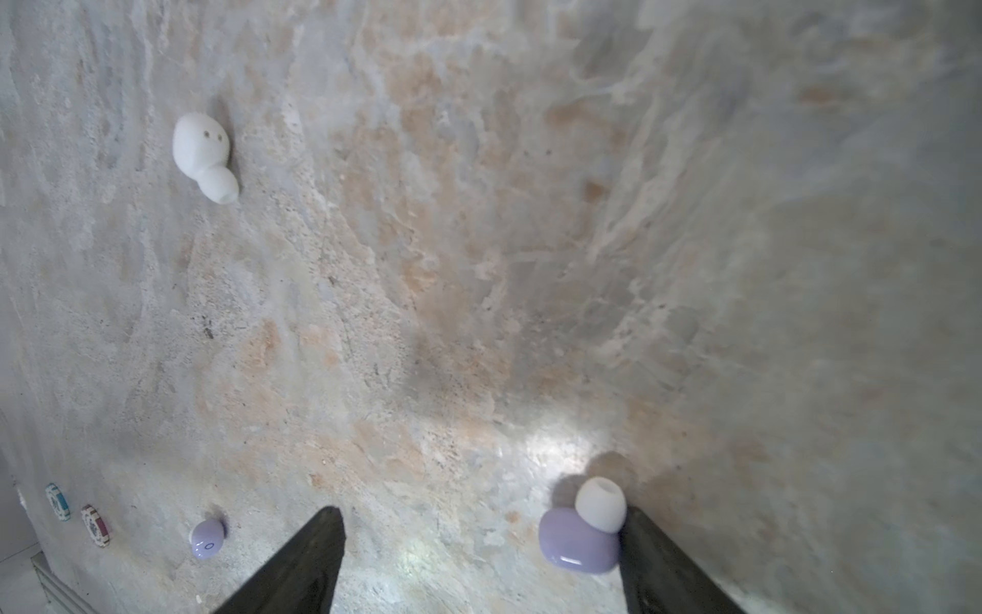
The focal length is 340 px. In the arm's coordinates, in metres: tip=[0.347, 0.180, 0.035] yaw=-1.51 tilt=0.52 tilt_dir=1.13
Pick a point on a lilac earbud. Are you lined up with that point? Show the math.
Lilac earbud: at (577, 540)
Where the gripper would land: (497, 484)
Offset right in the picture ~ 0.027 m
Offset up in the picture ~ -0.003 m
Picture right, in the arm's axes = (cos(yaw), sin(yaw)) = (cos(-1.51), sin(-1.51)) = (0.061, -0.998)
Picture up, in the arm's axes = (-sin(yaw), cos(yaw)) = (0.998, 0.061)
Move = offset right * picture right + offset up * picture up = 0.027 * (0.061, -0.998) + (-0.003) * (0.998, 0.061) = (-0.001, -0.027) m
Goal = tip + move = (0.347, 0.180) + (-0.001, -0.027) = (0.346, 0.153) m
Length of the move = sqrt((-0.001)**2 + (-0.027)**2) = 0.027 m
Lined up (within 0.02 m)? 0.027 >= 0.02, so no
